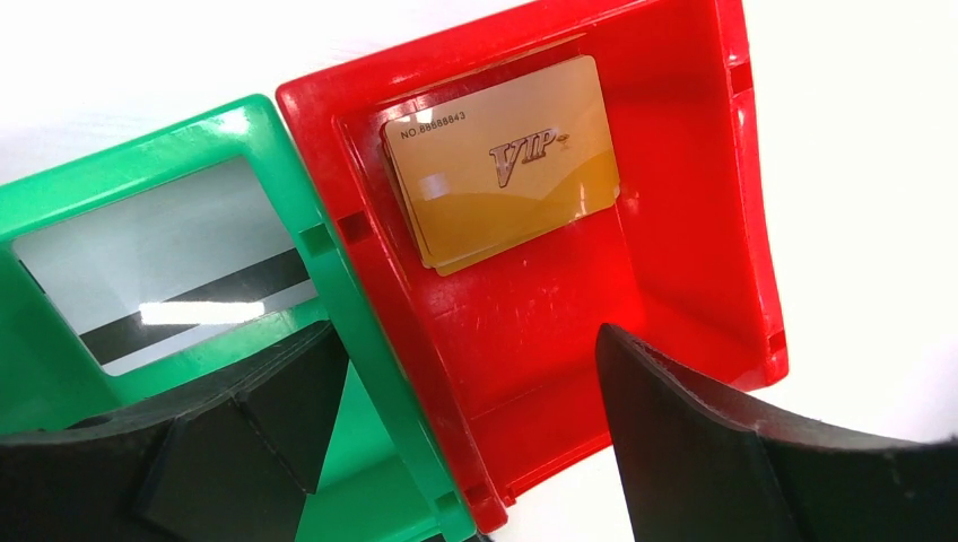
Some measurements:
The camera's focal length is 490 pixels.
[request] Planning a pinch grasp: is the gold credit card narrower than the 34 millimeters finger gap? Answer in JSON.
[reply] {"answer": false}
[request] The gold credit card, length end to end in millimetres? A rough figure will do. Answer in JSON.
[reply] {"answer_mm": 80}
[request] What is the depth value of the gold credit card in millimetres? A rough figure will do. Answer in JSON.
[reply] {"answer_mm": 173}
